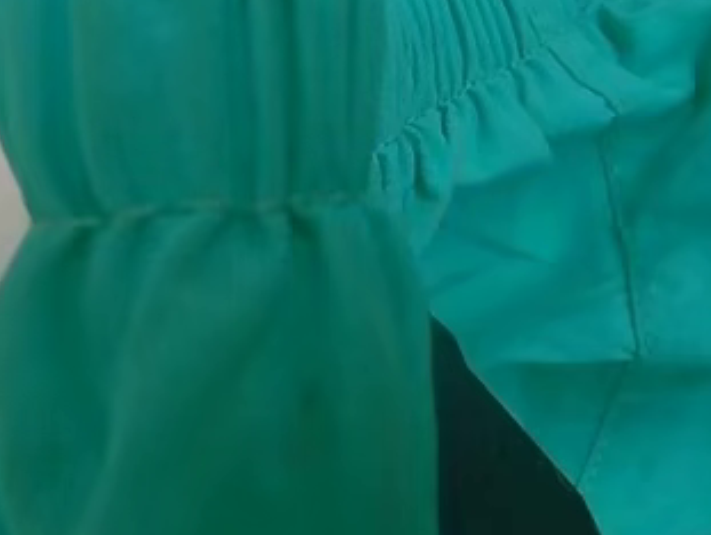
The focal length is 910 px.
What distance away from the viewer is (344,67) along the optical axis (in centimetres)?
6.2

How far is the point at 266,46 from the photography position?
0.192 ft

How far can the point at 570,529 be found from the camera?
0.068m

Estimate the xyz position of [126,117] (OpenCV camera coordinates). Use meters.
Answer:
(-0.015, -0.010, 0.057)

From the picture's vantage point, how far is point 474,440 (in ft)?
0.229

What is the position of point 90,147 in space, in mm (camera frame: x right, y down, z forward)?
(-17, -8, 57)

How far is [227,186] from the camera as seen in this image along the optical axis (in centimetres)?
5.9

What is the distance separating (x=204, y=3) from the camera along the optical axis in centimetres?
5.7

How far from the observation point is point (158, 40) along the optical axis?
2.22 inches

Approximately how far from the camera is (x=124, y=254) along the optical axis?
5.7 cm

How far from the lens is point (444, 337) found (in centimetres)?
7.4
